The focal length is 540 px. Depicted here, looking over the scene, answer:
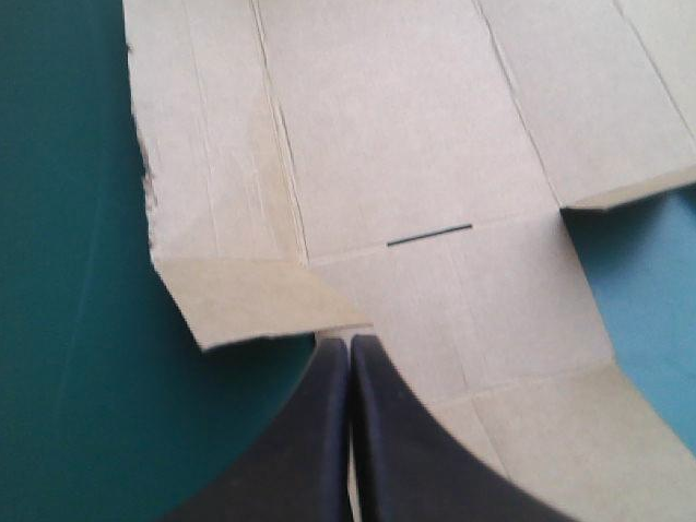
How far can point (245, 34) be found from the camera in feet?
1.374

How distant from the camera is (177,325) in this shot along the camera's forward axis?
13.75 inches

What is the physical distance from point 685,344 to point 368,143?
24.1 centimetres

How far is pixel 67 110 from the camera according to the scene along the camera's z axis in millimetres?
398

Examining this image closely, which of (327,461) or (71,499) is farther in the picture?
(71,499)

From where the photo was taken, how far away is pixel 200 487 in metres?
0.321

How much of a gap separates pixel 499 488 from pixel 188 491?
29.7 cm

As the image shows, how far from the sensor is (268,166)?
0.383 meters

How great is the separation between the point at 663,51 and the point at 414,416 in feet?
1.436

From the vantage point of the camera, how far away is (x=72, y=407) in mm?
334

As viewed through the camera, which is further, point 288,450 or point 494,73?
point 494,73

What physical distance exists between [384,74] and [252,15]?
4.66 inches

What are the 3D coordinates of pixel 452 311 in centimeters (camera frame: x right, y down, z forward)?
(6.7, 3.3, 35.0)

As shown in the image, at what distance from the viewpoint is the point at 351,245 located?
36.5 centimetres

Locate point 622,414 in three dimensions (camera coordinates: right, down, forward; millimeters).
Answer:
(163, 91, 331)

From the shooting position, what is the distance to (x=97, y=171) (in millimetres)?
383

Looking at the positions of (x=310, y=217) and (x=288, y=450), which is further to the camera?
(x=310, y=217)

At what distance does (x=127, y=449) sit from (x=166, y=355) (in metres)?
0.057

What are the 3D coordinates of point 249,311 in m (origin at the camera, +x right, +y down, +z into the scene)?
(-0.052, 0.027, 0.286)

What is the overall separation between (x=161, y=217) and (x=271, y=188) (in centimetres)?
7.7

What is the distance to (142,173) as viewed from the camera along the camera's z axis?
1.252 feet
